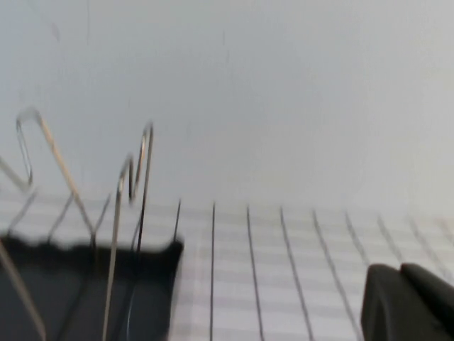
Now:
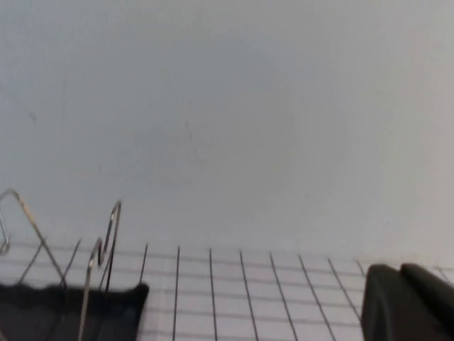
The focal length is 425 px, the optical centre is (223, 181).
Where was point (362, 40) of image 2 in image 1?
out of view
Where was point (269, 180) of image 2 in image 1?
[312, 130]
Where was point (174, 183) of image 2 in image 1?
[208, 134]
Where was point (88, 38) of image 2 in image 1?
out of view
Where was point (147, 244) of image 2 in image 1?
[180, 200]
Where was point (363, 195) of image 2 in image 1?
[417, 146]
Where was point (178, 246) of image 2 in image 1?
[213, 201]
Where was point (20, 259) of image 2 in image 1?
[48, 215]
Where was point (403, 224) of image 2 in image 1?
out of view
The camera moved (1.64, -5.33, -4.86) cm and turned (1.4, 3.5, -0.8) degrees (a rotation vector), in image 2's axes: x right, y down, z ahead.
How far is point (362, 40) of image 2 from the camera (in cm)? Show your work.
Match in image 1: out of view, so can't triangulate
Depth ~ 56.5 cm
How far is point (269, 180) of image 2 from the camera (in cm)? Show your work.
Match in image 1: (312, 130)
Lens distortion: small
Without the rotation = (312, 130) rotated by (-1.4, -3.5, 0.8) degrees = (286, 142)
Shift in y = 142 - 180 = -38 px
Pixels from centre = 142 - 181 = -39 px
Depth = (focal length * move down - pixels from centre * move ahead) / shift = (425 * (-5.33) - (-39) * (-4.86)) / (-38) = (-2265.25 - 189.54) / (-38) = -2454.79 / (-38) = 64.6 cm
